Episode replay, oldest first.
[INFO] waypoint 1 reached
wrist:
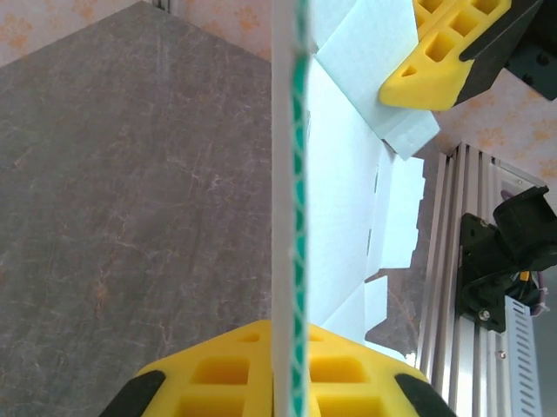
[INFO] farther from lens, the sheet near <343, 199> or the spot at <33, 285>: The spot at <33, 285>.
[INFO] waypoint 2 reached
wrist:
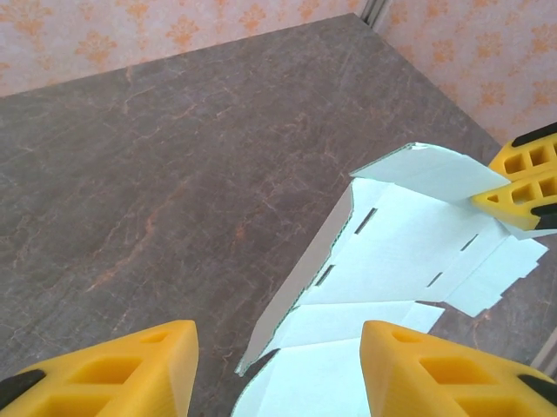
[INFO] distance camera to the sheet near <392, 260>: 0.242 m.
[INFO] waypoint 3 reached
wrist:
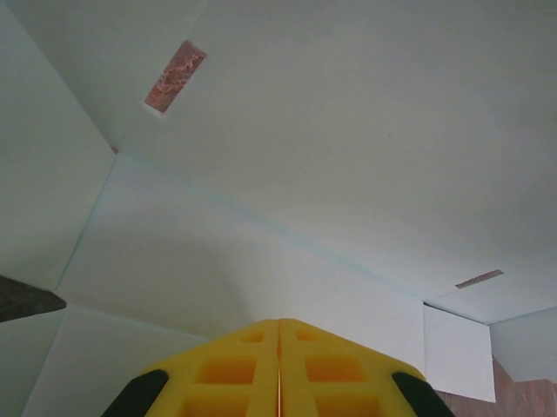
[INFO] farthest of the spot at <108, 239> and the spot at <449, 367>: The spot at <449, 367>.
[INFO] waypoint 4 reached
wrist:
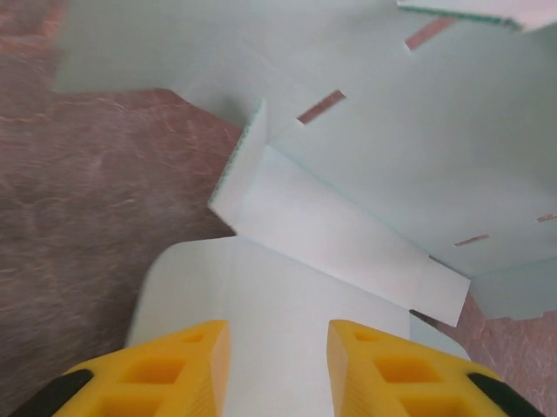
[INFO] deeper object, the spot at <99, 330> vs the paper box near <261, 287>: The paper box near <261, 287>.
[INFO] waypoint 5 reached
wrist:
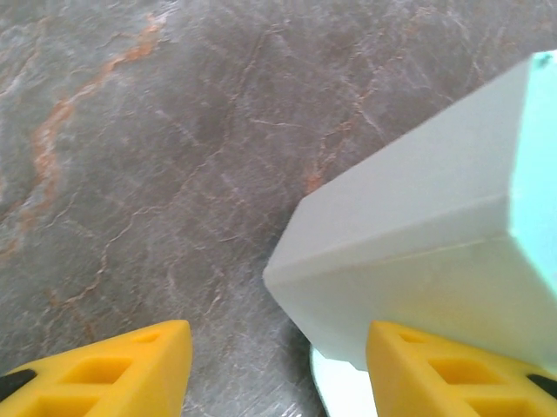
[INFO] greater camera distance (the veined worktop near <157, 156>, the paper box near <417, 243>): The veined worktop.
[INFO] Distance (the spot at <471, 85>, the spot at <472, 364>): 0.254 m.
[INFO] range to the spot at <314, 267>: 0.101 m.
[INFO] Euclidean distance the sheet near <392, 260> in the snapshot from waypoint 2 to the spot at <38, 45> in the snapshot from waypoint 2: 0.524 m.
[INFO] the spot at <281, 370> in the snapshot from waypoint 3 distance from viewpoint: 0.065 m.
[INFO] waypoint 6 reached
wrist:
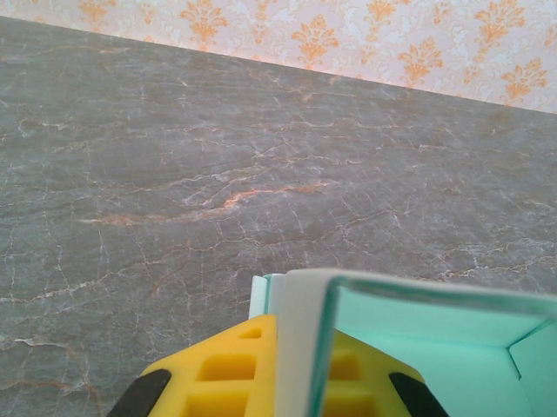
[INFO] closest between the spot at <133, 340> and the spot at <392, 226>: The spot at <133, 340>.
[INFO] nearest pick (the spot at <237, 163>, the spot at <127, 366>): The spot at <127, 366>.
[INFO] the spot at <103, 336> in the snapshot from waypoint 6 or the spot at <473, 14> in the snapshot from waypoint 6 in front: The spot at <103, 336> in the snapshot from waypoint 6.
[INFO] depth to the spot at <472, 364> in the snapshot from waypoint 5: 0.069 m.
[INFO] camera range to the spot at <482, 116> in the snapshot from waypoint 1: 0.676 m.
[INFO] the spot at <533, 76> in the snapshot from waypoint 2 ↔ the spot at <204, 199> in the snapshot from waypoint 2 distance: 0.645 m.
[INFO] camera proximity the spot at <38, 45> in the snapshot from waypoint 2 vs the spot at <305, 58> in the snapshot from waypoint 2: The spot at <38, 45> in the snapshot from waypoint 2.
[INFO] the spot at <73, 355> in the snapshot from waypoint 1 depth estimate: 0.322 m.
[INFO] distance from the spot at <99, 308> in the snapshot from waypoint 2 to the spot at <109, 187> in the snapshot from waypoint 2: 0.156 m.
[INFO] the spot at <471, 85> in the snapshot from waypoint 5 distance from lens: 0.259 m.
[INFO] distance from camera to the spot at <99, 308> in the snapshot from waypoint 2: 0.367 m.
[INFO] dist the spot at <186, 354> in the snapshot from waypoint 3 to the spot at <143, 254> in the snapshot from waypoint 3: 0.030 m.
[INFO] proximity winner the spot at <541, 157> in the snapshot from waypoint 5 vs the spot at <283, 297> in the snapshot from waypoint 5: The spot at <541, 157> in the snapshot from waypoint 5.
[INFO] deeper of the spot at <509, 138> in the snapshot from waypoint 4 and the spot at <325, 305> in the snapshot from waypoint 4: The spot at <325, 305> in the snapshot from waypoint 4.
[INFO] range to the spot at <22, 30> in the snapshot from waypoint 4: 0.134 m.
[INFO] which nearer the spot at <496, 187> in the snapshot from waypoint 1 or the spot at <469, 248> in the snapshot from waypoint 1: The spot at <469, 248> in the snapshot from waypoint 1.
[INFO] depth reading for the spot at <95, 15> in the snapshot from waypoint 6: 0.437 m.
